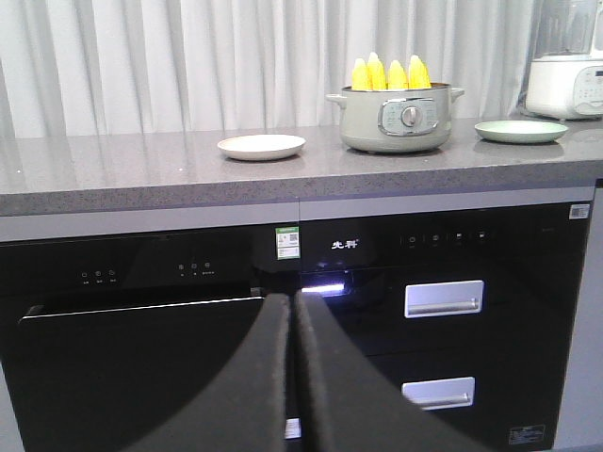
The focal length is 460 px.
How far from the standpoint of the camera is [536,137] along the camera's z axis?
1.02m

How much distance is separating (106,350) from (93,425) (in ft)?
0.59

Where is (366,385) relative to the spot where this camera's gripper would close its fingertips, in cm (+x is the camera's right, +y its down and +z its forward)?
(1.2, -0.1, -4.4)

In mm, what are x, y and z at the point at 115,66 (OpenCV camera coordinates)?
(-510, -410, 1367)

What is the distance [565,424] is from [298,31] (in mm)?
1242

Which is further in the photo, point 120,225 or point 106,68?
point 106,68

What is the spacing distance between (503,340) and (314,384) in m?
1.07

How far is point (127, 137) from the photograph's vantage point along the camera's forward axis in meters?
1.36

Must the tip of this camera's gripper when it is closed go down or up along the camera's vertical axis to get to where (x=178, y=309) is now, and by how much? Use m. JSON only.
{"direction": "down", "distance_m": 0.165}

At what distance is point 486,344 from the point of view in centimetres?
101.9

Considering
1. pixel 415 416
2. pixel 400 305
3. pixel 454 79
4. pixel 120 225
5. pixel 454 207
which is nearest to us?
pixel 415 416

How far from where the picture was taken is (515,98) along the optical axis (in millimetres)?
1490

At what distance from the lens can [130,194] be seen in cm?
83.3

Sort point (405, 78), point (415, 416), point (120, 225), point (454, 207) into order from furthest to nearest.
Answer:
point (405, 78), point (454, 207), point (120, 225), point (415, 416)

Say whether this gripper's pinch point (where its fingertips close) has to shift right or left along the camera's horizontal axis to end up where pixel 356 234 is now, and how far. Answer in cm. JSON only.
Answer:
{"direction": "right", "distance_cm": 12.7}

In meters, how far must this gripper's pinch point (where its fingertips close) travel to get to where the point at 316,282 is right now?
0.82

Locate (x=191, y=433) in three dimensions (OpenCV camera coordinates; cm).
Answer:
(-1.3, 3.0, 6.2)

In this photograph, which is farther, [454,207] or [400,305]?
[400,305]

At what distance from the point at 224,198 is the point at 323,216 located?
0.623 feet

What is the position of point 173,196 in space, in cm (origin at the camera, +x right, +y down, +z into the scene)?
(-21.1, -2.0, 84.3)

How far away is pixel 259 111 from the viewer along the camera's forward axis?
4.732 feet

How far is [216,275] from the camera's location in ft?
2.97

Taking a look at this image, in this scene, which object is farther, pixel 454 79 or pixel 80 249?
pixel 454 79

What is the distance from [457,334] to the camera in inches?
39.54

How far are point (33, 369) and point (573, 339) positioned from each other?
1.12 meters

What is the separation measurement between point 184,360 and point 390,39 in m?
1.08

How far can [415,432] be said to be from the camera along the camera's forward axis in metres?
0.06
